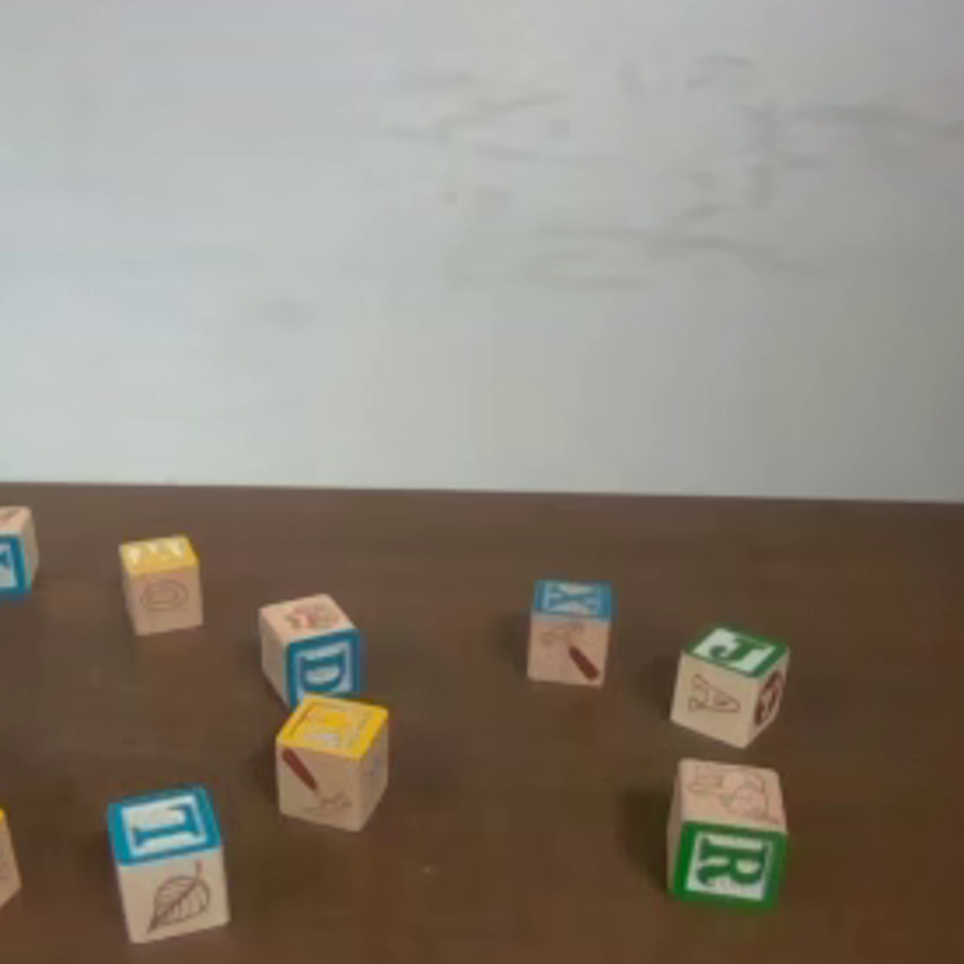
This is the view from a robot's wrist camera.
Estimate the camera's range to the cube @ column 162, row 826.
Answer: About 33.4 cm from the camera.
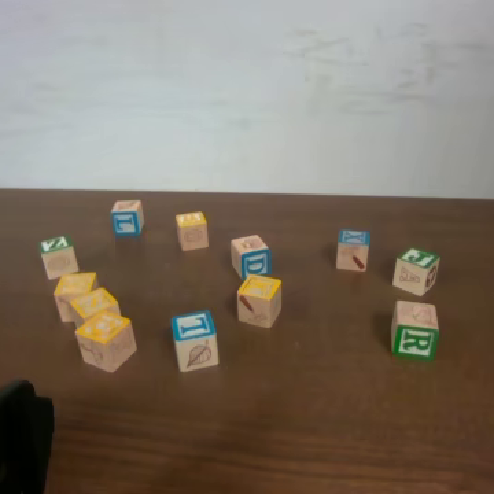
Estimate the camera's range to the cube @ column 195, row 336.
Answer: About 32.5 cm from the camera.
